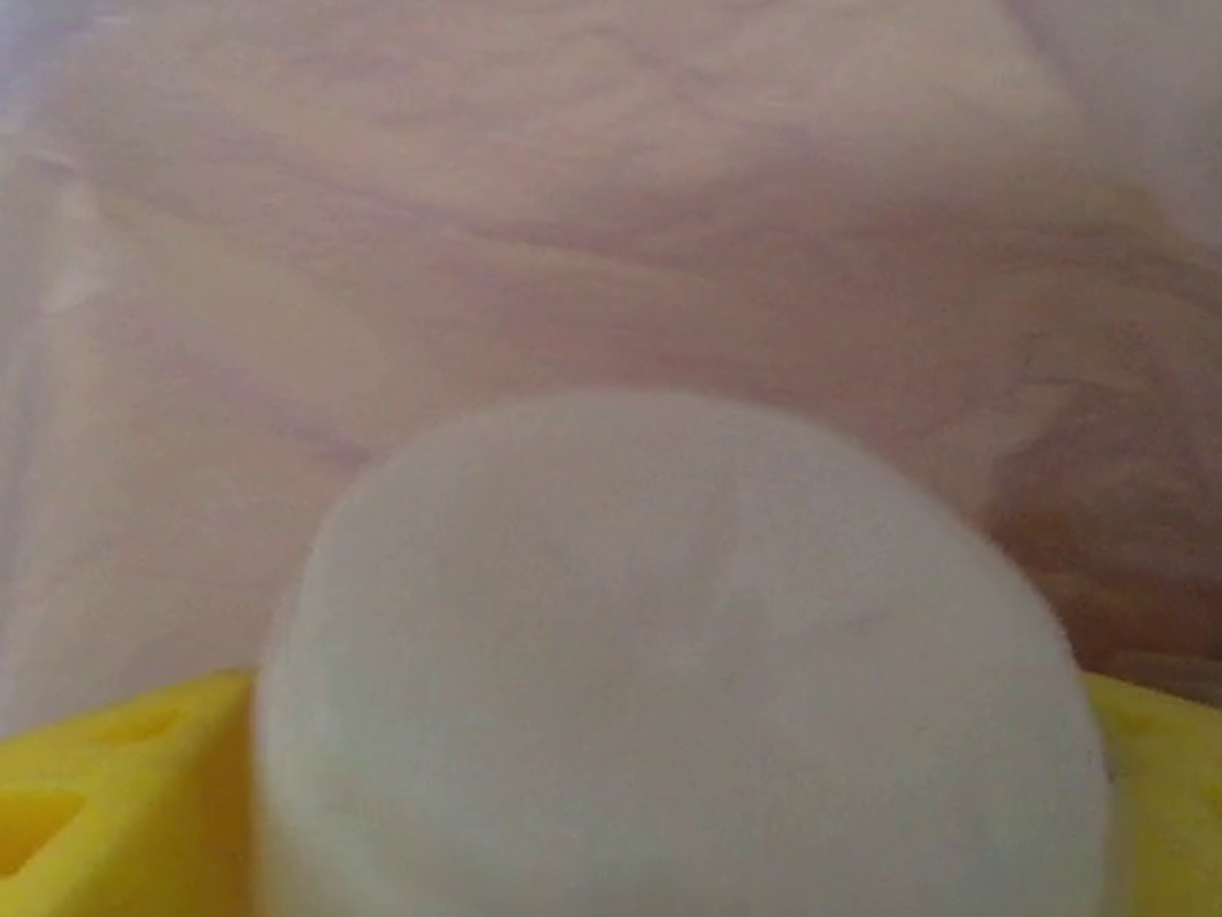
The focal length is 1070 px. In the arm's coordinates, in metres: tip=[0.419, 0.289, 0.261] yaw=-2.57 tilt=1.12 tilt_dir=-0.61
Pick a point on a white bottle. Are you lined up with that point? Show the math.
White bottle: at (643, 681)
Going straight down, the gripper lands at: (638, 722)
Error right in the picture ≈ 0.017 m
Error up in the picture ≈ -0.001 m
Picture right, in the arm's axes = (cos(yaw), sin(yaw)) = (cos(-2.57), sin(-2.57)) = (-0.841, -0.541)
Picture up, in the arm's axes = (-sin(yaw), cos(yaw)) = (0.541, -0.841)
Move = error right × picture right + error up × picture up = 0.017 × (-0.841, -0.541) + (-0.001) × (0.541, -0.841) = (-0.015, -0.008) m
Goal = tip + move = (0.419, 0.289) + (-0.015, -0.008) = (0.404, 0.281) m
Length of the move = √((-0.015)² + (-0.008)²) = 0.017 m
Lined up (within 0.02 m)? 0.017 < 0.02, so yes
